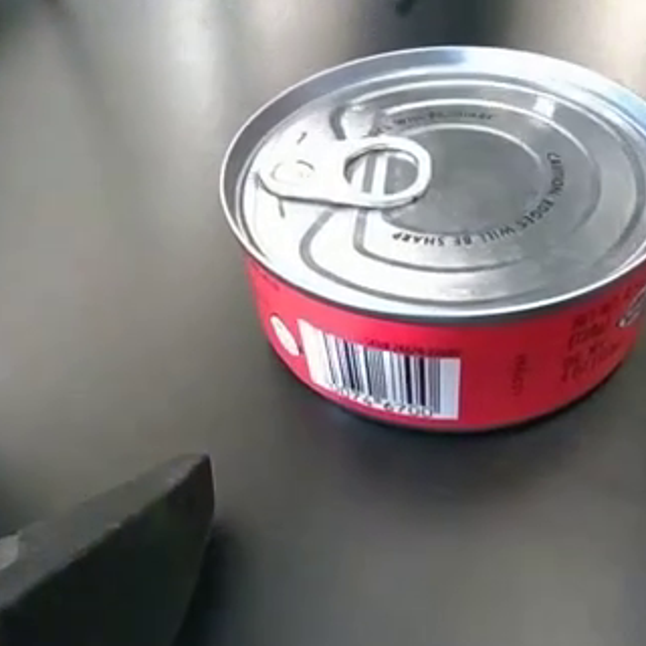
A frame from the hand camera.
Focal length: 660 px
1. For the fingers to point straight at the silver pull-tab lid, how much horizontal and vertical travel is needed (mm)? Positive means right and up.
-27, +47
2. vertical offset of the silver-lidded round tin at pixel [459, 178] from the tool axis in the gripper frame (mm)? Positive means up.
+47
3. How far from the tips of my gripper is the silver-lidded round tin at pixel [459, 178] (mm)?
54
